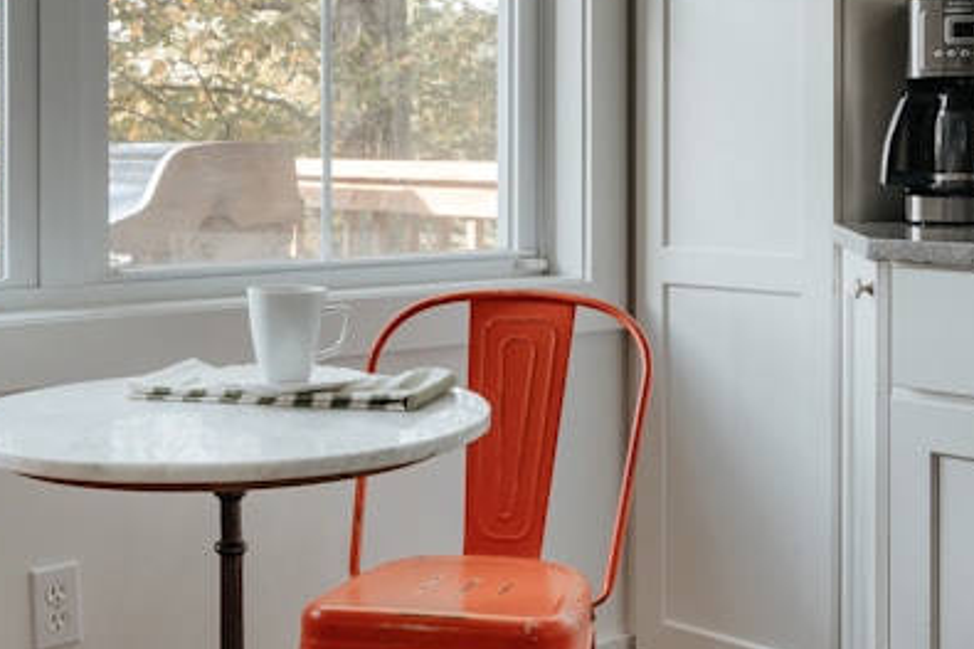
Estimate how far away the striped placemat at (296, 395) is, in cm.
197.8
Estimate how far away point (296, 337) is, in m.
1.996
